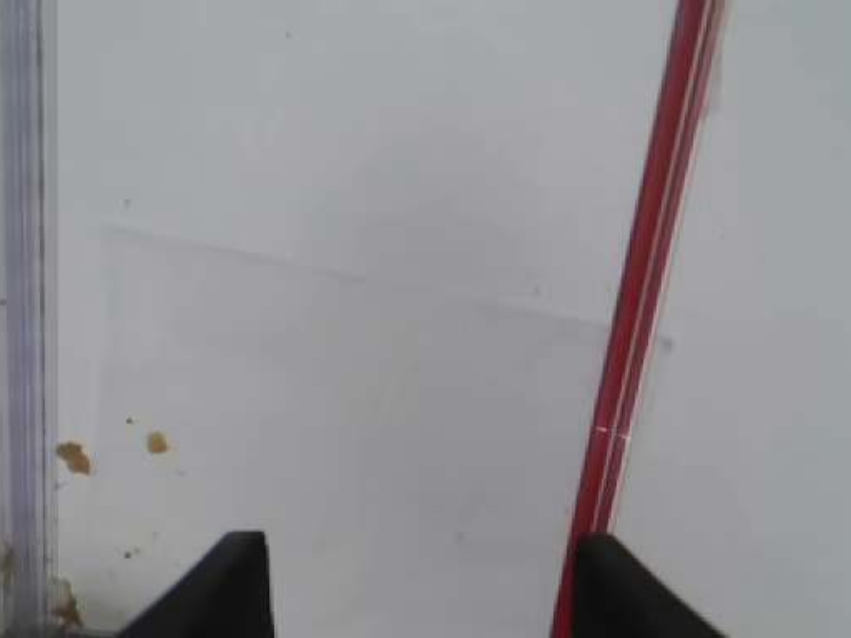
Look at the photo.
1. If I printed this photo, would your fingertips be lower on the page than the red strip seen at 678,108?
Yes
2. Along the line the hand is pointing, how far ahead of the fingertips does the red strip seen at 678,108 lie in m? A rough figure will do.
0.12 metres
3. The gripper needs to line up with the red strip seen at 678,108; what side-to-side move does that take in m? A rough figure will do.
Right 0.07 metres
